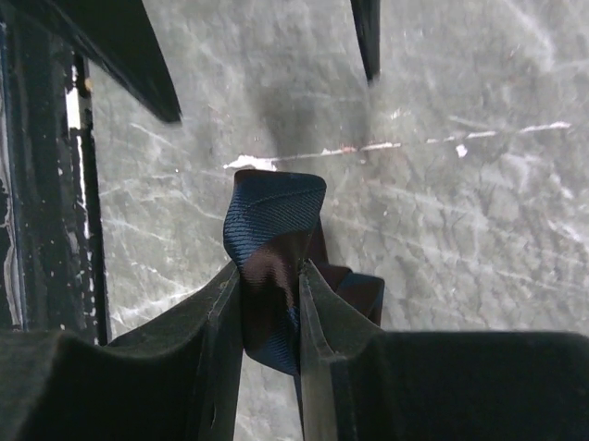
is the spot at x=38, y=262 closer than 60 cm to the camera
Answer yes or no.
yes

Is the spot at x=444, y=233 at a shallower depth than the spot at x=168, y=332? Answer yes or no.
no

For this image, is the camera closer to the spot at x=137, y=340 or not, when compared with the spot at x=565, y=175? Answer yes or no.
yes

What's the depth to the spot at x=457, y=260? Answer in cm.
about 25.4 cm

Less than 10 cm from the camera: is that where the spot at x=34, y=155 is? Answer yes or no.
no

